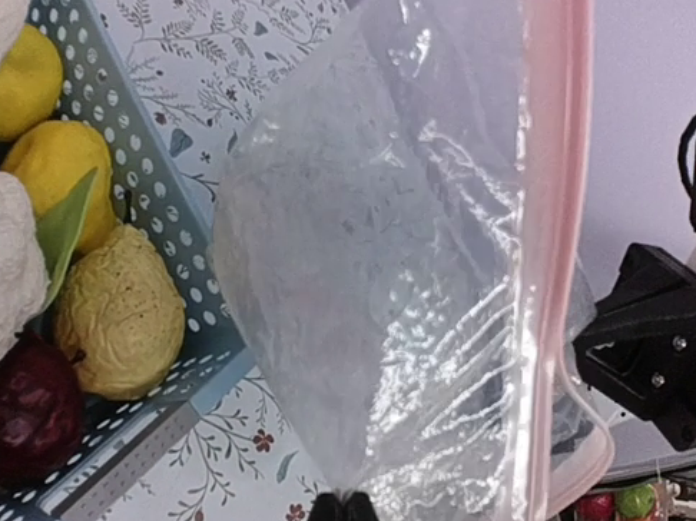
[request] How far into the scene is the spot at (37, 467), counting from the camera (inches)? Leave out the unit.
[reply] 6.3
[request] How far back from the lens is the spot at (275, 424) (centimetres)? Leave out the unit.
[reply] 34.6
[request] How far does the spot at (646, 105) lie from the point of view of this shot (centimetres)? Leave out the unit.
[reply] 59.3
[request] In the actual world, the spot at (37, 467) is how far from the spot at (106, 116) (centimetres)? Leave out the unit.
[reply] 18.4
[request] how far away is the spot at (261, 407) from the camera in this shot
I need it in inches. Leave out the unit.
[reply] 13.4
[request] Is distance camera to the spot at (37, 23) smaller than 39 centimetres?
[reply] yes
